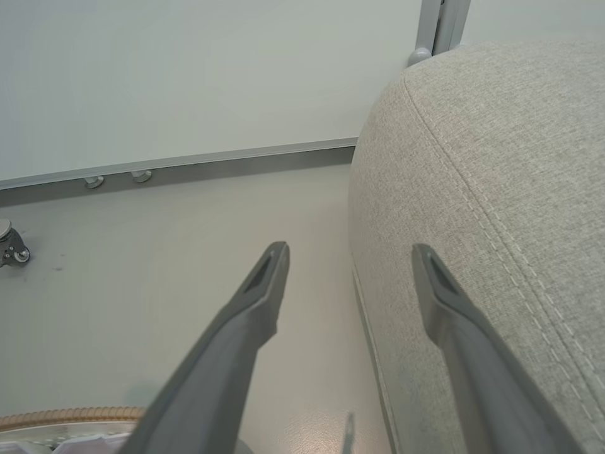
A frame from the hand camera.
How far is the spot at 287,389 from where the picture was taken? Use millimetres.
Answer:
407 millimetres
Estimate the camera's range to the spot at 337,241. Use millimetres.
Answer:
546 millimetres
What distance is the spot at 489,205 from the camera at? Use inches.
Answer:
5.8 inches
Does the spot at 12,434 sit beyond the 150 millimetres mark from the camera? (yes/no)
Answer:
Yes
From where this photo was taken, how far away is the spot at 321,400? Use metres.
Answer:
0.393 metres
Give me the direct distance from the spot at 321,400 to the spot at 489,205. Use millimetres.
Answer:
346 millimetres
